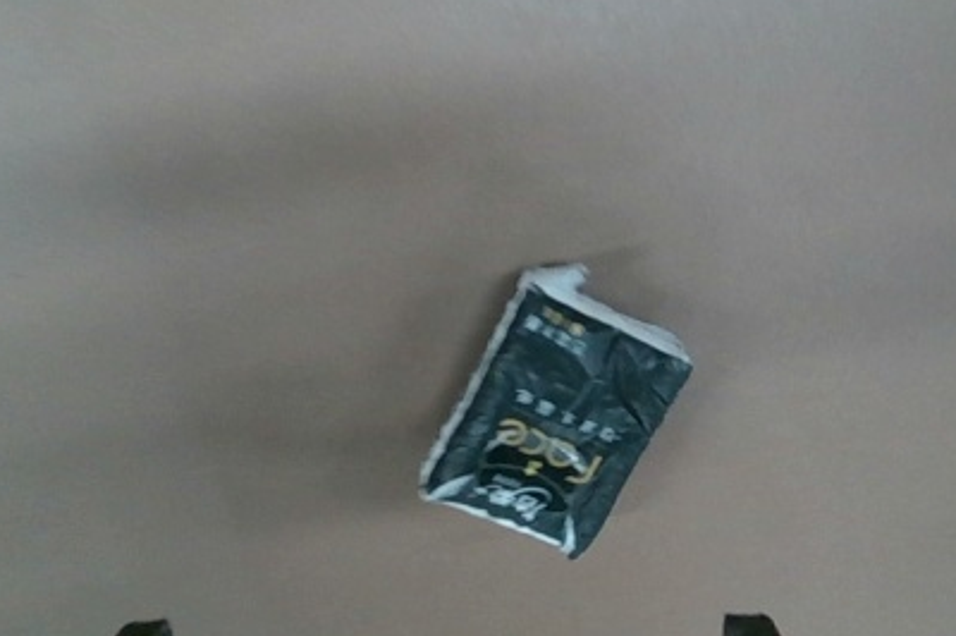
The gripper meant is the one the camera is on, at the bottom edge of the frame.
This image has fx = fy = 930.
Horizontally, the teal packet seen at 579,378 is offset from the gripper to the right.
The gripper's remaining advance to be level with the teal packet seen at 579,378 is 11 cm.
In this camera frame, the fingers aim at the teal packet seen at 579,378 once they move up.
